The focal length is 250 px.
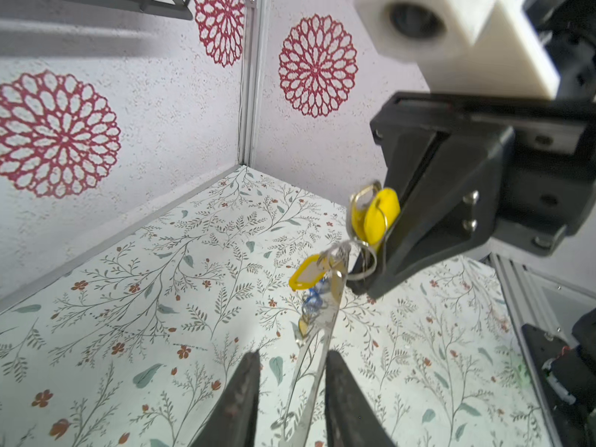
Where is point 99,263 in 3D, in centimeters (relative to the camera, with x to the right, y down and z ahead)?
(-32.6, 6.2, 40.3)

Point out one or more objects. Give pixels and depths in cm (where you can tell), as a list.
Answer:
- yellow key (379, 221): 11.1 cm
- blue key (313, 300)

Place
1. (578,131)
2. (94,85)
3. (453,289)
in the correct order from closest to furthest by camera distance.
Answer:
(578,131) < (94,85) < (453,289)

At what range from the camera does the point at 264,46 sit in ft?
2.126

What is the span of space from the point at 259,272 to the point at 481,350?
395 millimetres

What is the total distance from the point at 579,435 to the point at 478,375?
12.0cm

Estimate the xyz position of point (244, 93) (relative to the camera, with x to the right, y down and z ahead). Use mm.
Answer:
(-153, -344, 701)

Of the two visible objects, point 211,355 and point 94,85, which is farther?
point 94,85

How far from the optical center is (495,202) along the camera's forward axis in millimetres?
125

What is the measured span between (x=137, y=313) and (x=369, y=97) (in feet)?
2.068

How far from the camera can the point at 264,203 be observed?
0.627m

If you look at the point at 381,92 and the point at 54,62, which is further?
the point at 381,92

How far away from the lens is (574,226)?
0.386 feet

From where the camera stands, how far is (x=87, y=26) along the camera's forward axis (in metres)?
0.336

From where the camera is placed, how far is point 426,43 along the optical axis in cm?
8.6

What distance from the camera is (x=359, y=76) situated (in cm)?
59.9

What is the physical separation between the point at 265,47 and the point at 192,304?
0.616 m

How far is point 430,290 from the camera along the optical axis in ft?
1.676
